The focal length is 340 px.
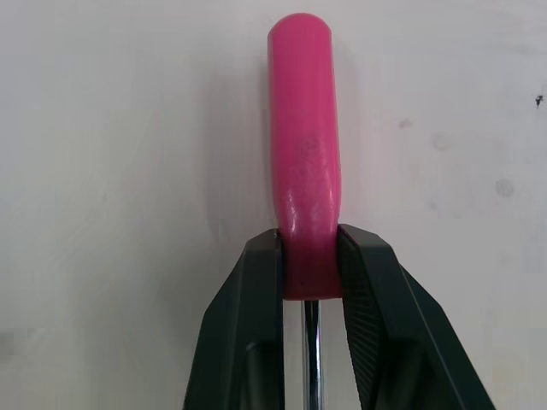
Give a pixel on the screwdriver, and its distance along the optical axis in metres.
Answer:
(302, 128), 0.093 metres

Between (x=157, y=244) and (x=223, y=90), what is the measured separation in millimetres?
60

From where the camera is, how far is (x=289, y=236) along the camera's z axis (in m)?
0.090

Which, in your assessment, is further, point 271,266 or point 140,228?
point 140,228

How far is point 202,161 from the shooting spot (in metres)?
0.117

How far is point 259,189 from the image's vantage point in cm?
11.5

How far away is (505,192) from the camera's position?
12.1 cm

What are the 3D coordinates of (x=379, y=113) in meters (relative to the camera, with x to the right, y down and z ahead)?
(0.037, -0.034, 0.121)

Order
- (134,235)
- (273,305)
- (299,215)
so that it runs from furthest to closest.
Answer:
(134,235), (299,215), (273,305)

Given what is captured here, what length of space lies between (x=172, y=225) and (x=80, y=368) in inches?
1.98

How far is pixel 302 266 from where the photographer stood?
0.289 ft

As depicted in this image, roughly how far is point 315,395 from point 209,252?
0.052 meters

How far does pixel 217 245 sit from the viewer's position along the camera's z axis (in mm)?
111

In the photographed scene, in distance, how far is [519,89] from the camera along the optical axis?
131mm

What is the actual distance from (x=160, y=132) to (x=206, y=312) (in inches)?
3.02

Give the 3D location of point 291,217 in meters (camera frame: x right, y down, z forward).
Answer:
(0.004, 0.003, 0.090)

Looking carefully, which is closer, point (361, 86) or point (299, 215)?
point (299, 215)

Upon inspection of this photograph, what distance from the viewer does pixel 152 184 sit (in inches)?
4.53
